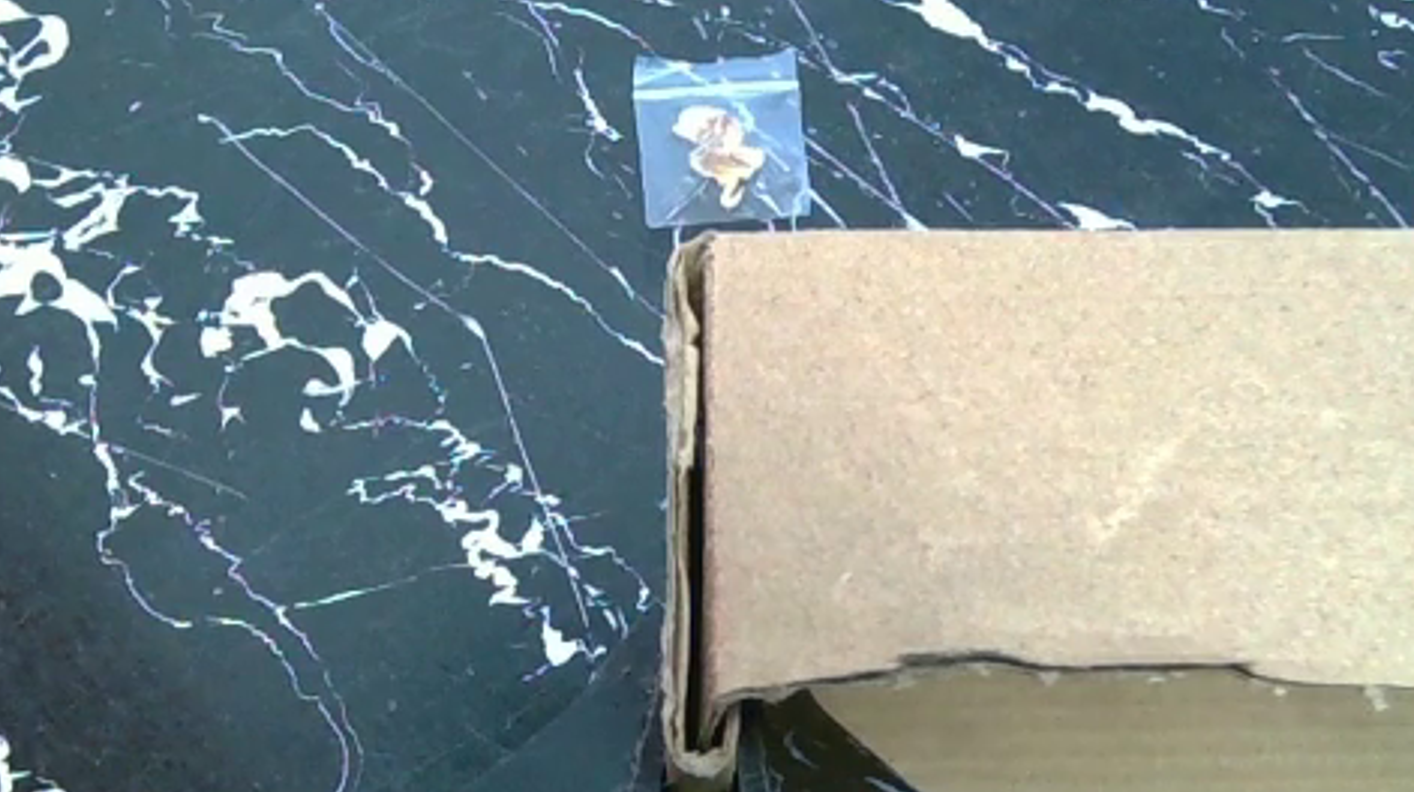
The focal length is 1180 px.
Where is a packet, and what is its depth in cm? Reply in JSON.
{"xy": [725, 145], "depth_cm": 27.8}
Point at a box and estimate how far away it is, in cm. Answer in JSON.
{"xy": [1172, 541], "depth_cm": 9.2}
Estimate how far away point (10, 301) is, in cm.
24.7
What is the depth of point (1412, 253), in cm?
11.0
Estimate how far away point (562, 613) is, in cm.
21.4
